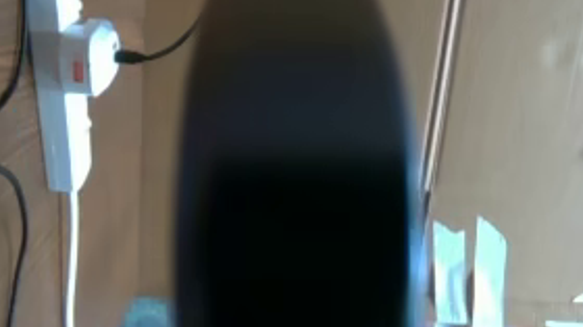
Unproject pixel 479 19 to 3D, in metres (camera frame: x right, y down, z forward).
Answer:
(0.273, -0.207, 0.990)

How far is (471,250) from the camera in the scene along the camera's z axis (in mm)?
1098

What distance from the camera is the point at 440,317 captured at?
1.132 m

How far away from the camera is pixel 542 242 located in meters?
1.097

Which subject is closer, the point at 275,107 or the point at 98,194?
the point at 275,107

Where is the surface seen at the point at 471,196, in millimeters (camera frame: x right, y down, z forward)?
(284, 53, 1071)

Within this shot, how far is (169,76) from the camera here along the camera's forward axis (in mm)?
1010

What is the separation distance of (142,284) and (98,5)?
509 millimetres

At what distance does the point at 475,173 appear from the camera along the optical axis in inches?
41.69

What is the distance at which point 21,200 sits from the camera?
0.518m

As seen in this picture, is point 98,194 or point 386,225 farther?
point 98,194

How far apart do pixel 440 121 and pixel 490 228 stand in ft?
0.652

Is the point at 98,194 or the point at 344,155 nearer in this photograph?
the point at 344,155

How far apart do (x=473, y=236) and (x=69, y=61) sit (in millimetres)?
763

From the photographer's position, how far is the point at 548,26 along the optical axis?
99.6 cm

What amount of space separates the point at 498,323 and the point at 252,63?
1.175m

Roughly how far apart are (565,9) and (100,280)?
2.447ft

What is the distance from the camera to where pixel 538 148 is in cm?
105.0

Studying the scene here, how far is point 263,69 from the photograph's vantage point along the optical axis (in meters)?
0.053

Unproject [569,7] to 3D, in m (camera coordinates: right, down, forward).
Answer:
(0.402, -0.225, 0.988)

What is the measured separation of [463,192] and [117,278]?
542 millimetres
